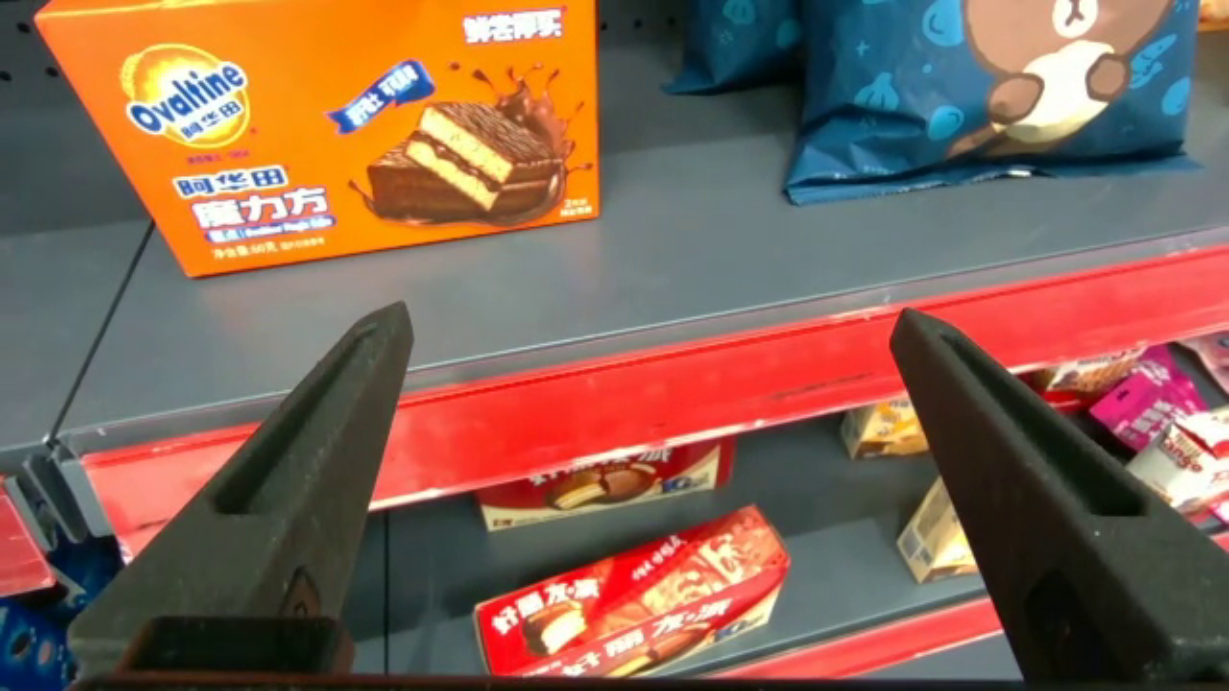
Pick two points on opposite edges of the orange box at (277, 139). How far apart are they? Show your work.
Real span ≈ 18.2 cm
Edges: (104, 139), (598, 139)
Apparent span = 598 - 104 = 494 px
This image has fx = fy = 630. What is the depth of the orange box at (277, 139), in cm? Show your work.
Distance = focal length * real span / apparent span = 630 * 18.2 / 494 = 23.2 cm
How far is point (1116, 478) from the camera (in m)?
0.080
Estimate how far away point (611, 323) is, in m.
0.240
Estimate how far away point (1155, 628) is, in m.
0.062
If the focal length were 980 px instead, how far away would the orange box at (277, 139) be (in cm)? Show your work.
Distance = focal length * real span / apparent span = 980 * 18.2 / 494 = 36.1 cm
